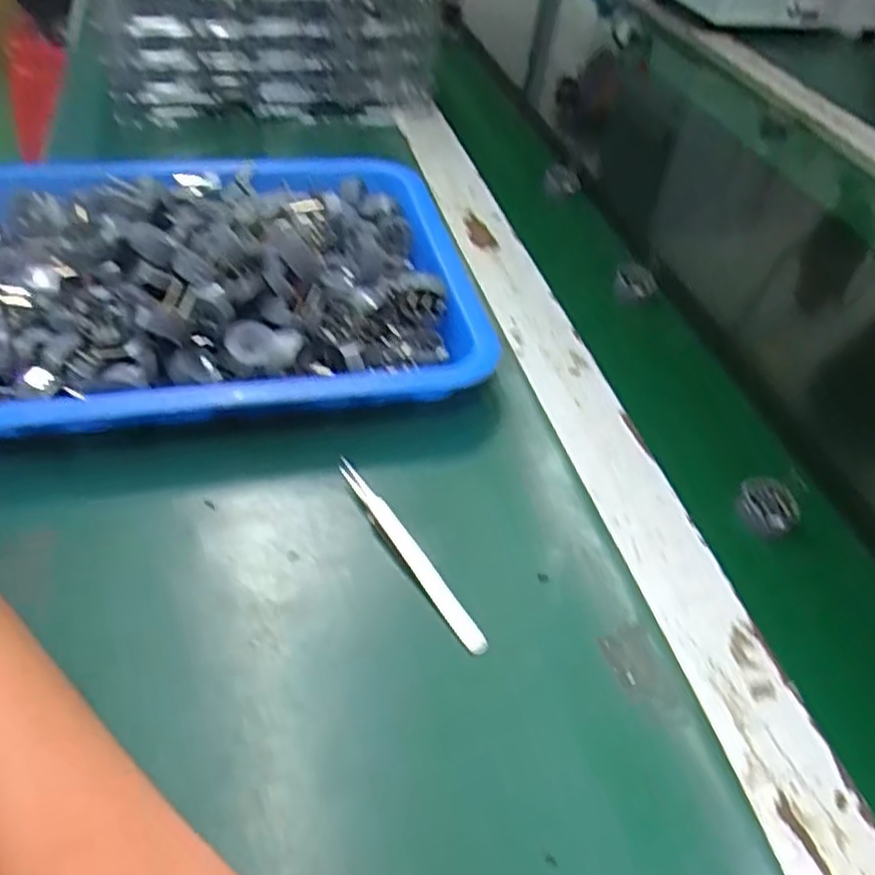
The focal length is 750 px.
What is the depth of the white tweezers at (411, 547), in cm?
34.2
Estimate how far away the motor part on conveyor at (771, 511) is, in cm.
39.4
